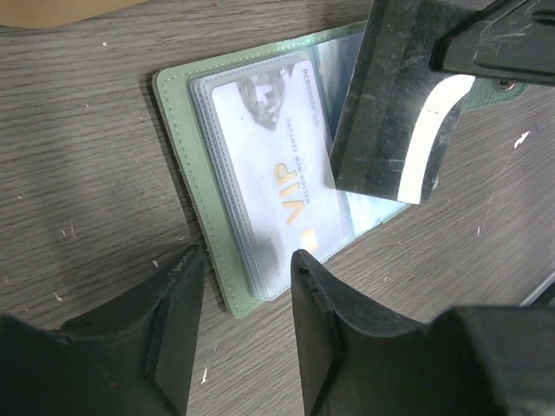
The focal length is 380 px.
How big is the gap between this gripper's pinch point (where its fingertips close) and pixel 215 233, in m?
0.015

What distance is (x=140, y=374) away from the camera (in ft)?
0.210

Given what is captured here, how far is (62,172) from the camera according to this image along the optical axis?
11.6 cm

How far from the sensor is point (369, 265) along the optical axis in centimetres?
21.9

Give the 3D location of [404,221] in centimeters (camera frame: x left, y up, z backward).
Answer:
(-7.7, -0.8, -23.3)

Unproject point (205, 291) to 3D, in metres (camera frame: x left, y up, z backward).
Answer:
(0.030, -0.035, -0.154)

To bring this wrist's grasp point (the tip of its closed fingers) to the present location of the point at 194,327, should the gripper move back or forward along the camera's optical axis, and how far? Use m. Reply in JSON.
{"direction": "back", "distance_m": 0.026}

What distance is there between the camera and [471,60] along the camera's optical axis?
0.158 meters

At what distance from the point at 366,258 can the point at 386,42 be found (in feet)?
0.371

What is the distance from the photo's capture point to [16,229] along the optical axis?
0.361 ft

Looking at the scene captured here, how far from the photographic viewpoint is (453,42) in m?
0.156

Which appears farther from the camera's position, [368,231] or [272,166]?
[368,231]

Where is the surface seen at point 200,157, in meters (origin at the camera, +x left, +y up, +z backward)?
(0.029, 0.019, -0.142)

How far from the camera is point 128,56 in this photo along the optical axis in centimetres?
12.4

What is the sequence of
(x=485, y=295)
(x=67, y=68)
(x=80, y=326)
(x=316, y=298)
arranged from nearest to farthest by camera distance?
(x=80, y=326) < (x=316, y=298) < (x=67, y=68) < (x=485, y=295)

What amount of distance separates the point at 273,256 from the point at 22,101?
105mm

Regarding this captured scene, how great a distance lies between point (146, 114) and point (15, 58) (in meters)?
0.041

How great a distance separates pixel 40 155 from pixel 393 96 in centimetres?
13.9

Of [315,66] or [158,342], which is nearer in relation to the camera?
[158,342]

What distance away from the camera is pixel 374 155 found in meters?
0.173

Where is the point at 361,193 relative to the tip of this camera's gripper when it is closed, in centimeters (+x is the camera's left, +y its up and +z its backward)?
(-5.2, 2.5, -2.9)

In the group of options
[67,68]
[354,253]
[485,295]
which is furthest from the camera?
[485,295]

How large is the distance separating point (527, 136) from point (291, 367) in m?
0.278

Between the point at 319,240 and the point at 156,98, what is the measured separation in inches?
3.74

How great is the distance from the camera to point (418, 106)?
0.168 m

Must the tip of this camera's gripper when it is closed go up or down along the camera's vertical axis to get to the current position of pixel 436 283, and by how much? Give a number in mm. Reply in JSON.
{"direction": "down", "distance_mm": 34}
